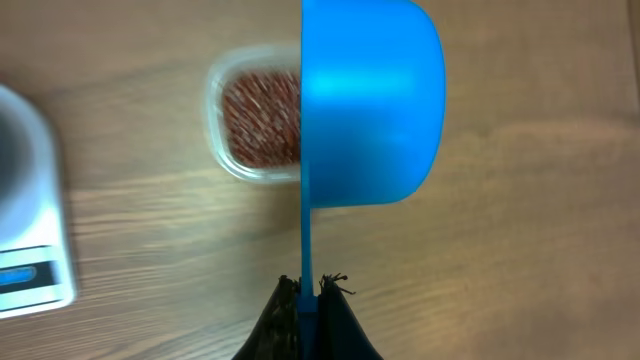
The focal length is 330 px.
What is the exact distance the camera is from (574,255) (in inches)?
17.12

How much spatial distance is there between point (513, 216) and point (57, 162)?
51.6 centimetres

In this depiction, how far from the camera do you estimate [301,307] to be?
0.241 ft

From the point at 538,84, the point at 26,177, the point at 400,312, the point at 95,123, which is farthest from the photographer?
the point at 538,84

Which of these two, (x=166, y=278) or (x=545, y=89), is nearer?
(x=166, y=278)

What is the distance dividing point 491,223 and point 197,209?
1.162 feet

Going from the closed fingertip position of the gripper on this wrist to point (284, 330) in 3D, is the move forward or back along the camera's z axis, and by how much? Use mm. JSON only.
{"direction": "back", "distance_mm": 32}

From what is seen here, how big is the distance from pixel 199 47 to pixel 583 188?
1.704ft

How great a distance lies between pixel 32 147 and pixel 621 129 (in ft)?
2.30

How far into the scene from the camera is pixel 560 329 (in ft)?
1.41

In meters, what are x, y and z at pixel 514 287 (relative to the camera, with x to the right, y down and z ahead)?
(0.255, 0.141, 0.416)

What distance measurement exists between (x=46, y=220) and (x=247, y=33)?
10.47 inches

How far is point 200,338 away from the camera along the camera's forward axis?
0.34 meters

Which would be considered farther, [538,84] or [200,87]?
[538,84]

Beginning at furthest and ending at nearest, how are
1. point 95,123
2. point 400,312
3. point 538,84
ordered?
point 538,84 > point 400,312 > point 95,123

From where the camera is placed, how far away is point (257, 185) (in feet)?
1.16

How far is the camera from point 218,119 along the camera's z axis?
27.5 centimetres

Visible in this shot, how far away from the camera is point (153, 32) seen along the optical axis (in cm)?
33.2

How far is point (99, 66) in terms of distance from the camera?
0.32 metres

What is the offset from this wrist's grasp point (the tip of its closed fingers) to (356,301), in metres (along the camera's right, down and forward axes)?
(0.046, 0.107, 0.279)

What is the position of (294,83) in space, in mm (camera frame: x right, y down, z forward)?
(-22, -93, 317)

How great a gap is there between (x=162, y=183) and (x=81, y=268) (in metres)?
0.11

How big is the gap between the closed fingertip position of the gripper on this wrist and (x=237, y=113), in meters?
0.24

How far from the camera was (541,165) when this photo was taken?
42.5 cm

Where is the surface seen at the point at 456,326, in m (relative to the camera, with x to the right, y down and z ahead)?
(0.173, 0.183, 0.399)

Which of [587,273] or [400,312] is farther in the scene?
[587,273]

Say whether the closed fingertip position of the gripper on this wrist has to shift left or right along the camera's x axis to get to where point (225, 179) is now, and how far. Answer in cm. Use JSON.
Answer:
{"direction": "left", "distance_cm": 9.7}
